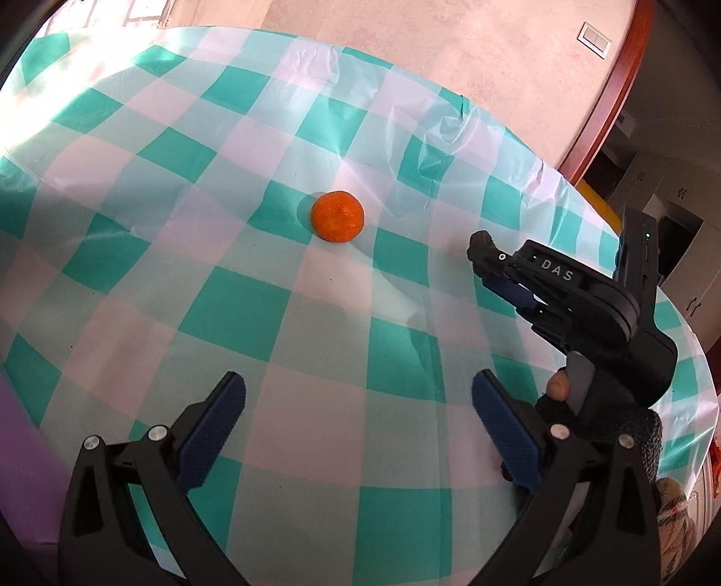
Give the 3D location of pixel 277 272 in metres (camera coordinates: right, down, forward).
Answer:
(-0.058, -0.016, 0.189)

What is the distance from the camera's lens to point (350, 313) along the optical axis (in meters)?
0.190

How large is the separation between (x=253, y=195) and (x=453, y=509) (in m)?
0.270

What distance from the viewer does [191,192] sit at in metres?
0.167

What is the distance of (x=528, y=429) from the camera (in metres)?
0.065

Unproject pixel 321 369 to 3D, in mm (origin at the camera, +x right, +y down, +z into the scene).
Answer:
(-22, 41, 153)

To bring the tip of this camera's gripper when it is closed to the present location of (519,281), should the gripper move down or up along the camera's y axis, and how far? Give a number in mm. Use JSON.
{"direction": "up", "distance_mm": 44}

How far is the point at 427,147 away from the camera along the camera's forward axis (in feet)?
0.846

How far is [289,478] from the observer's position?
0.105m

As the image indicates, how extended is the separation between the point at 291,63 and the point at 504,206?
29.5 centimetres

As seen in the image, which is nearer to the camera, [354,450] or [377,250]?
[354,450]

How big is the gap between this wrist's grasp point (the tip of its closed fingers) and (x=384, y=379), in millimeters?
40

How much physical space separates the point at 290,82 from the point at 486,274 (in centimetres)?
26.5

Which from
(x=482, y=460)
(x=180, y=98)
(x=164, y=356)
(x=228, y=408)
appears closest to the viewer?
(x=228, y=408)

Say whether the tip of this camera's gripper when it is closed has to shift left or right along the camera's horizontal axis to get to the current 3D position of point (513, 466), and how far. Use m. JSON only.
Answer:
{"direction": "right", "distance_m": 0.049}

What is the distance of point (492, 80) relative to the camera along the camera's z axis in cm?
47.2

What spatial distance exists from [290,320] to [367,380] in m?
0.059

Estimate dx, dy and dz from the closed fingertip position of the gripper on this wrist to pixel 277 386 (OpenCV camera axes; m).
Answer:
(-0.042, 0.012, 0.005)

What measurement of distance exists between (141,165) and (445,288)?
0.279 meters

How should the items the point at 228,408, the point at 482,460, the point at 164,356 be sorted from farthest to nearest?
1. the point at 482,460
2. the point at 164,356
3. the point at 228,408

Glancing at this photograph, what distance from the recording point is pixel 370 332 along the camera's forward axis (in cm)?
18.5

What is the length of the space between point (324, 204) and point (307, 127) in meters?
0.102

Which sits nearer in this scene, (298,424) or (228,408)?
(228,408)

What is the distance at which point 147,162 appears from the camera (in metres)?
0.139

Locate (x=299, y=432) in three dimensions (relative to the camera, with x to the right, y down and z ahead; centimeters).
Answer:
(-3.0, 6.7, 12.3)

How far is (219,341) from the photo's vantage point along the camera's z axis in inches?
5.44

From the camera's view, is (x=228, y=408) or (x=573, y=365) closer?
(x=228, y=408)
